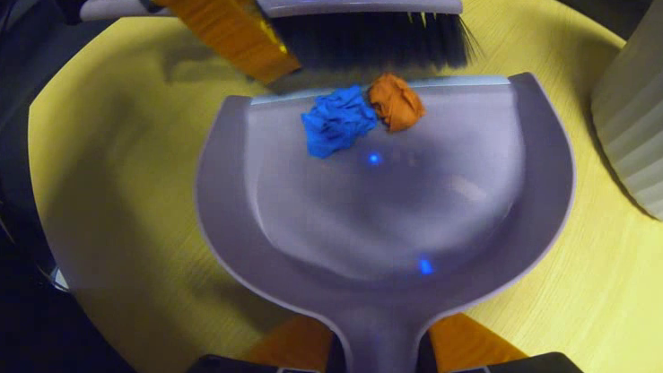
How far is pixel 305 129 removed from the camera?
0.174 metres

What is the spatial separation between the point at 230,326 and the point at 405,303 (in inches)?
4.46

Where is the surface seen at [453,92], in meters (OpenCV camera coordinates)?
(0.073, -0.065, 0.155)

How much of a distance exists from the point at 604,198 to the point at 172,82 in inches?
15.54

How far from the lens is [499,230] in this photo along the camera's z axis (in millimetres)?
129

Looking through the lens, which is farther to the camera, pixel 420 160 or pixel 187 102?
pixel 187 102

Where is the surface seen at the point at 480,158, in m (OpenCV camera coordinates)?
(0.082, -0.018, 0.143)

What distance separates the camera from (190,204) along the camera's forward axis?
0.621 ft

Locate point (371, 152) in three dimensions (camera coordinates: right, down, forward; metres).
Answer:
(0.023, -0.022, 0.162)

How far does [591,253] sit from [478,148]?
0.374ft

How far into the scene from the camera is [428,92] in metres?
0.158

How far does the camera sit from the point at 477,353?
0.074 metres

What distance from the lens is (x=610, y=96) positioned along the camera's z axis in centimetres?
11.5

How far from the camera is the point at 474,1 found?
241 millimetres

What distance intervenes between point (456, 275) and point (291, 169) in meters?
0.114

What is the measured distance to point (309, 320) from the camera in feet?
0.376

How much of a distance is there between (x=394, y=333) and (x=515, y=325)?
3.23 inches

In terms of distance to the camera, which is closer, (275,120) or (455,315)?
(455,315)

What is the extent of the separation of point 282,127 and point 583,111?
0.799 feet

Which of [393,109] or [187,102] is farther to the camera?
[187,102]

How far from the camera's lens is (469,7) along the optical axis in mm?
235
